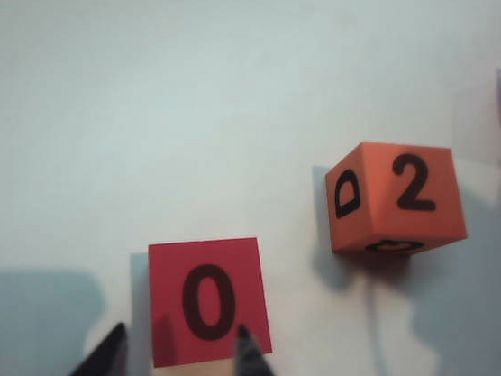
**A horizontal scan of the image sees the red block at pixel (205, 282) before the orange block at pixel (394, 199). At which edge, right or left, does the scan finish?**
Right.

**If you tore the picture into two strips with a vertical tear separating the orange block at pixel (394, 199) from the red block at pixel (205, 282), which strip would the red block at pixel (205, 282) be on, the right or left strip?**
Left.

